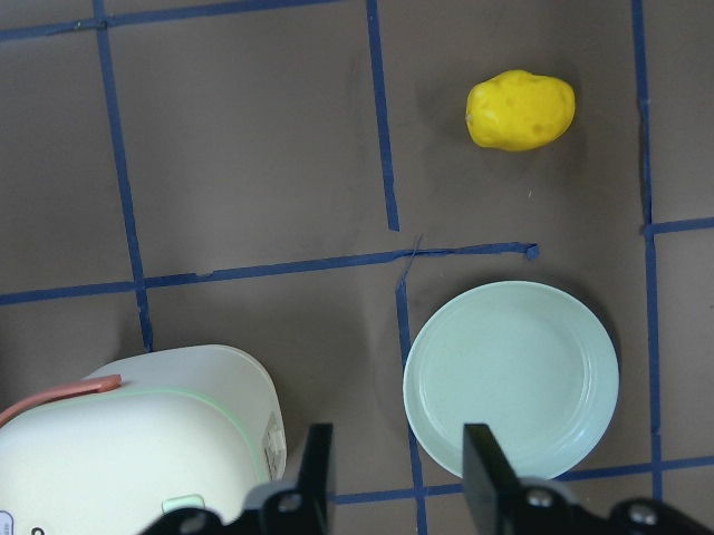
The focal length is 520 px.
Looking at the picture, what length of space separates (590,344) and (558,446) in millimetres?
103

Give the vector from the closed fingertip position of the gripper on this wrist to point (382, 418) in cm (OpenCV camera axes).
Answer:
(1.1, 9.1, 35.0)

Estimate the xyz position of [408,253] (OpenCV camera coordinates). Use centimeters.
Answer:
(4.7, -1.3, 49.0)

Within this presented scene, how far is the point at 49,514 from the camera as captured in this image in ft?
1.063

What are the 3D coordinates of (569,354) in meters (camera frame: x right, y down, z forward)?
(0.199, 0.083, 0.492)

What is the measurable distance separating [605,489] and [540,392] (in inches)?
5.01

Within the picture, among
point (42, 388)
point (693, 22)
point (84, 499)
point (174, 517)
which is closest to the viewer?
point (174, 517)

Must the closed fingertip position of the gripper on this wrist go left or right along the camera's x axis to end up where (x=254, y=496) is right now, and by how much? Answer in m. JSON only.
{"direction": "left", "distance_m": 0.079}

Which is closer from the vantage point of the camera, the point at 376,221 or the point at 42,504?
the point at 42,504

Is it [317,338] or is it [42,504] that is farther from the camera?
[317,338]

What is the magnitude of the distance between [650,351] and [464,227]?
21.9 centimetres

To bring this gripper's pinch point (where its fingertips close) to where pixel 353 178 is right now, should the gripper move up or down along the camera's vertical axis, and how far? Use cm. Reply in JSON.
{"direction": "up", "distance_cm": 14.0}

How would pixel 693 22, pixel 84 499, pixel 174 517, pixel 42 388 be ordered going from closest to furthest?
pixel 174 517 < pixel 84 499 < pixel 693 22 < pixel 42 388

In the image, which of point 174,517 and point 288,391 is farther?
point 288,391

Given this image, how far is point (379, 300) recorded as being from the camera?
49.6 cm

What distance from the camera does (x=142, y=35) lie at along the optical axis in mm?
465

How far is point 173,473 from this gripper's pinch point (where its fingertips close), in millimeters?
217

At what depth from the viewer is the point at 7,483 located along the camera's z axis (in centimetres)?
32.2

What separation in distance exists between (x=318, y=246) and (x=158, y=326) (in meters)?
0.172

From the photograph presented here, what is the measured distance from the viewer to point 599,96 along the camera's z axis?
47.2 centimetres

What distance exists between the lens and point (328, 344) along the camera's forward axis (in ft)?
1.643

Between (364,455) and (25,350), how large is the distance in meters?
0.346

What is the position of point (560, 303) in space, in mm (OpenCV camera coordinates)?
(186, 34, 480)

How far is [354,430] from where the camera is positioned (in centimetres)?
51.1

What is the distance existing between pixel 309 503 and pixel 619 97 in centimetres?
48.3

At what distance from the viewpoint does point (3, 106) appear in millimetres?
471

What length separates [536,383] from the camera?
19.56 inches
